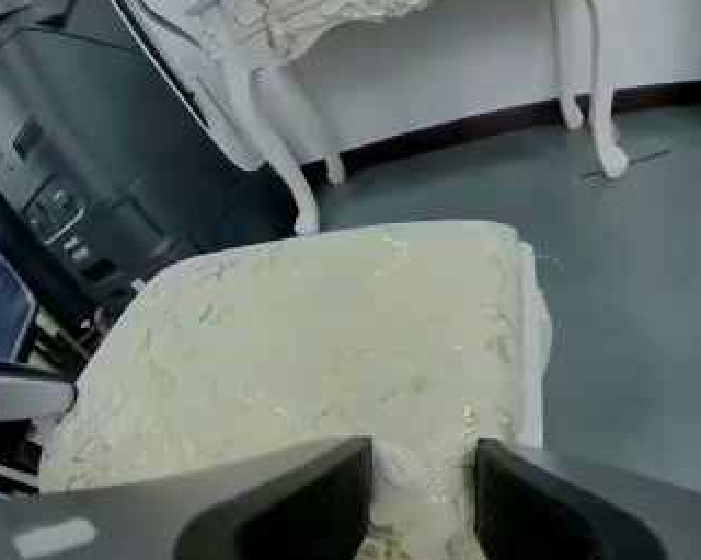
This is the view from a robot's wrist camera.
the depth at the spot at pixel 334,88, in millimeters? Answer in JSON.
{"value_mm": 1171}
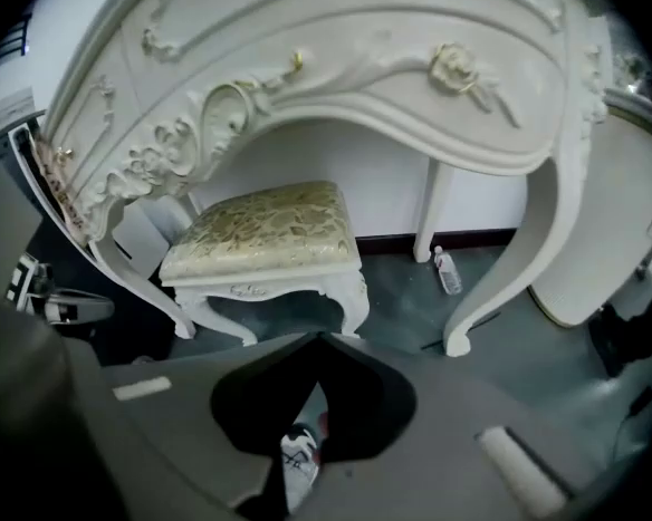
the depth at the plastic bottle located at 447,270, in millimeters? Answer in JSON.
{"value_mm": 589}
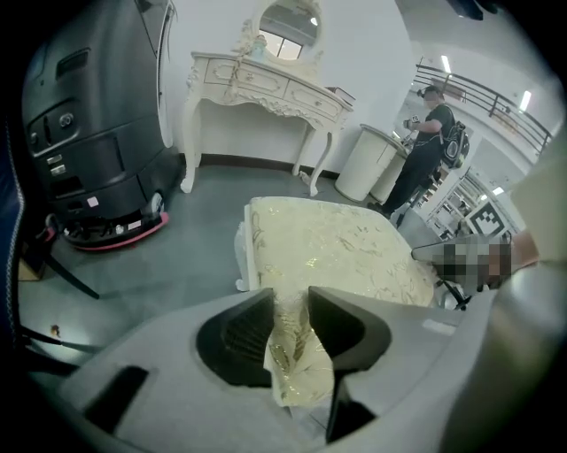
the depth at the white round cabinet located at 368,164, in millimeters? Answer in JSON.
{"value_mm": 1131}
